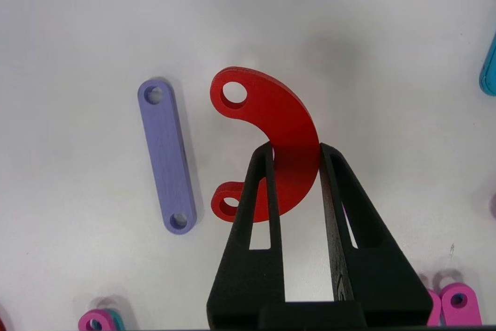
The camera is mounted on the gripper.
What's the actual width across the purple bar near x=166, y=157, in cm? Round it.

2 centimetres

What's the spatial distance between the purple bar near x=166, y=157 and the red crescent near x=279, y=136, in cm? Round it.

8 centimetres

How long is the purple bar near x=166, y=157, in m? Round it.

0.09 metres

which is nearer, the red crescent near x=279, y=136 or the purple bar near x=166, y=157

the red crescent

